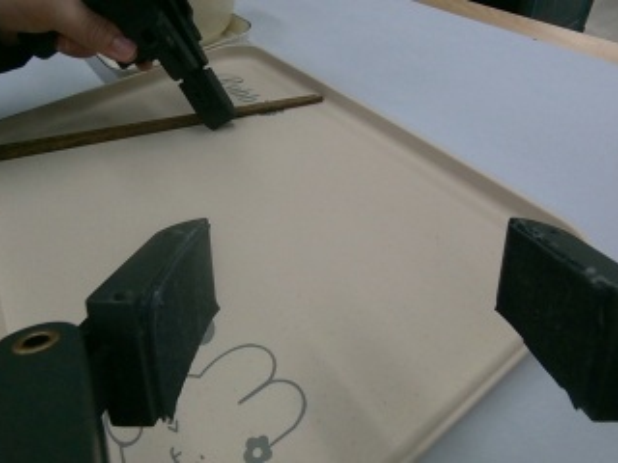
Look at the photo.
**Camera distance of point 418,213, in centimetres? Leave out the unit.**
24.5

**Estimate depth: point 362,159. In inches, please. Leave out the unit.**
11.3

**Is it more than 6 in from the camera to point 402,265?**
yes

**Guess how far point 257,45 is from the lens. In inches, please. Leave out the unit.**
16.2

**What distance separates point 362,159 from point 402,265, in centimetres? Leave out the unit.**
9.6

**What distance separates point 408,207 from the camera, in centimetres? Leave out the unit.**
24.9

